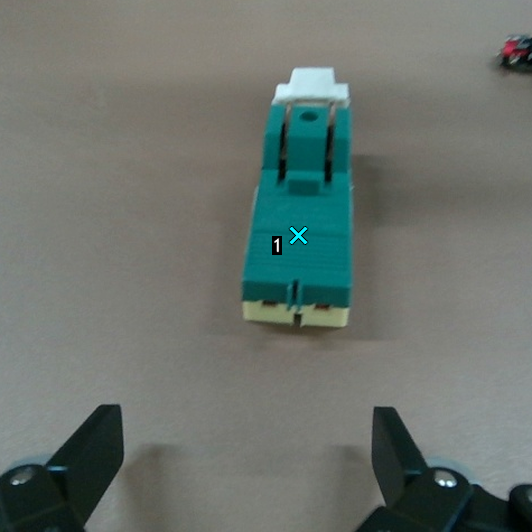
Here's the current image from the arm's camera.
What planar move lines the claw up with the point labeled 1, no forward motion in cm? right: 2.0 cm, up: 7.4 cm
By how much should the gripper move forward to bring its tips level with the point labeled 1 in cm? 2.5 cm
